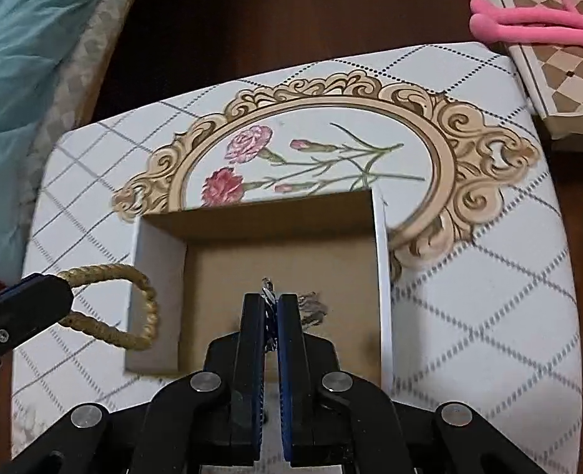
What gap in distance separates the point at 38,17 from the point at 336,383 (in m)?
0.669

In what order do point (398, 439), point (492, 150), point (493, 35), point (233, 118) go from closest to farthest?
1. point (398, 439)
2. point (492, 150)
3. point (233, 118)
4. point (493, 35)

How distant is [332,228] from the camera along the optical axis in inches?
11.64

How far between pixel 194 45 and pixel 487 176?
3.625 feet

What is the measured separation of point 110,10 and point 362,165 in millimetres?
626

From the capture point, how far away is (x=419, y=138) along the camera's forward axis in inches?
11.97

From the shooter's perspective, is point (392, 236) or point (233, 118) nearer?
point (392, 236)

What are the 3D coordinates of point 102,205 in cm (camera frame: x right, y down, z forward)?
(-20.8, -3.2, 38.8)

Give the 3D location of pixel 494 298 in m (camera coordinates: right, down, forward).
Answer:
(0.147, 0.046, 0.251)

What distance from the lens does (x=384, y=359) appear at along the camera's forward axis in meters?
0.198

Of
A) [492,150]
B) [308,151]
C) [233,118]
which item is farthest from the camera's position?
[233,118]

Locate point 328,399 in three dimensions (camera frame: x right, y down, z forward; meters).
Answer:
(0.008, 0.036, 0.079)

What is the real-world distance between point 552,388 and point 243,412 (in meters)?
0.254

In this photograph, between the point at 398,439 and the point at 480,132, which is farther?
the point at 480,132

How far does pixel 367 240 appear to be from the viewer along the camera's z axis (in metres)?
0.289

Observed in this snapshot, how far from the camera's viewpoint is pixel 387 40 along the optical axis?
89.1cm

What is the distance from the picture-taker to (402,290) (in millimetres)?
274

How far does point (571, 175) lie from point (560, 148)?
0.388 ft

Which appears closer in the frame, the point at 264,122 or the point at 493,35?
the point at 264,122

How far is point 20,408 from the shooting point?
342mm

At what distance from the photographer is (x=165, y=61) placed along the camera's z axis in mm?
1118

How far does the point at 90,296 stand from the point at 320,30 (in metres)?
0.928

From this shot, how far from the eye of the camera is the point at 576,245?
609 millimetres
